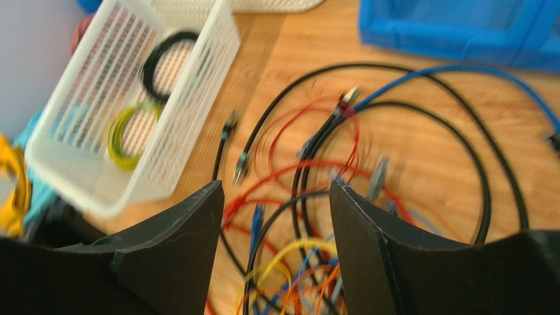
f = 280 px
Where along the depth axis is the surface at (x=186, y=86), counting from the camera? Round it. The camera sees the surface at (x=186, y=86) at a depth of 35 cm.
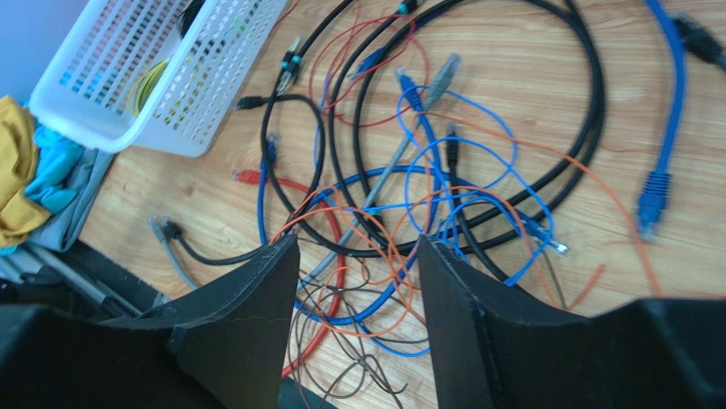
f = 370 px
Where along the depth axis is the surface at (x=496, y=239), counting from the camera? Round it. The camera sees the surface at (x=496, y=239) at a depth of 26 cm.
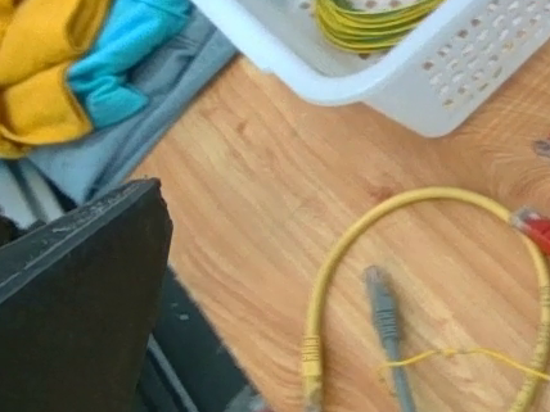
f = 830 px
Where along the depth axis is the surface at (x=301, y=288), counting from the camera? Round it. The camera sees the surface at (x=301, y=288) at a depth of 45 cm.
